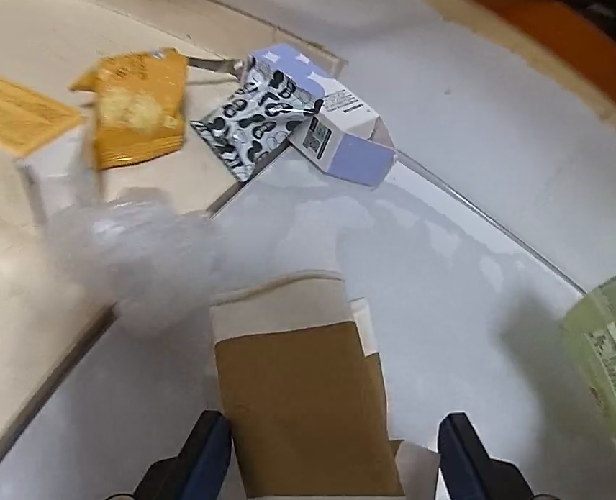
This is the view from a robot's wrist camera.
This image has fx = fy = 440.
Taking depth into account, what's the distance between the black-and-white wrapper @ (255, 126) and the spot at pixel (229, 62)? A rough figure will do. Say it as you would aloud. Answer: sixty-seven millimetres
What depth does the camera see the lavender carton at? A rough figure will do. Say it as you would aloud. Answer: two hundred forty millimetres
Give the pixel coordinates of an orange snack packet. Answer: (136, 108)
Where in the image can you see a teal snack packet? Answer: not in the image
